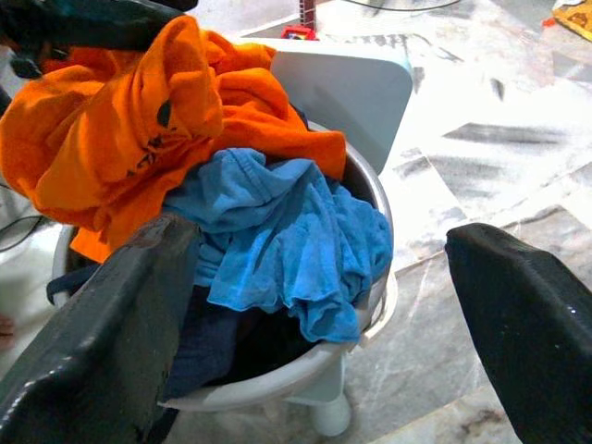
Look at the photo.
Guess how far the spot at [495, 166] is from the lens. Answer in inches. No need to be exact.
41 inches
Guess how far the spot at [456, 87] is from the lens. Answer in inches. No need to be exact.
49 inches
Guess how far the spot at [544, 162] is from the lens. Answer in inches. No need to be exact.
41 inches
